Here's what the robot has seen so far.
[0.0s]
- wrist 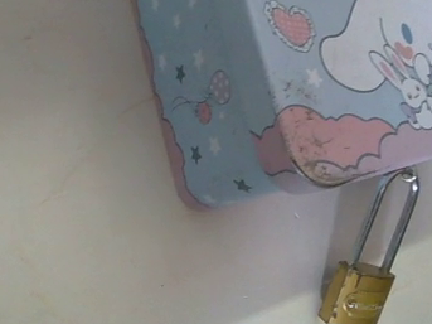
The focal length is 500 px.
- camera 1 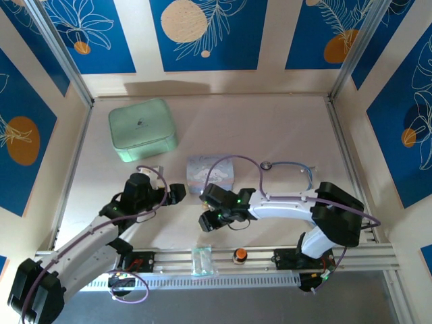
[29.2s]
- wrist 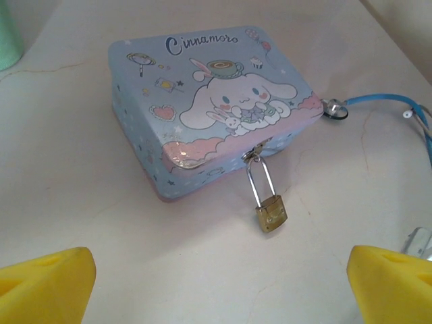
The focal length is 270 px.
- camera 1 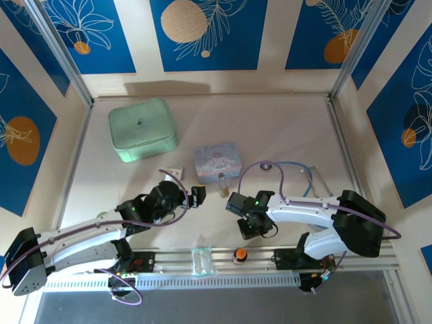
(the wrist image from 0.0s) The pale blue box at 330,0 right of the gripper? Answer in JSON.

{"value": true}

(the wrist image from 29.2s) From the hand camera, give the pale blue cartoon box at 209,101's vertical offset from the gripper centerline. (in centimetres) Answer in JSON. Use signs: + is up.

{"up_cm": 2.2}

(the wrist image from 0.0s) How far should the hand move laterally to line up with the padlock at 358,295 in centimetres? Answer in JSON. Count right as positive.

{"right_cm": 5.2}

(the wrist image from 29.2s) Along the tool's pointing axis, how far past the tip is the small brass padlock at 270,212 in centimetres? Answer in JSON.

{"value_cm": 13.6}

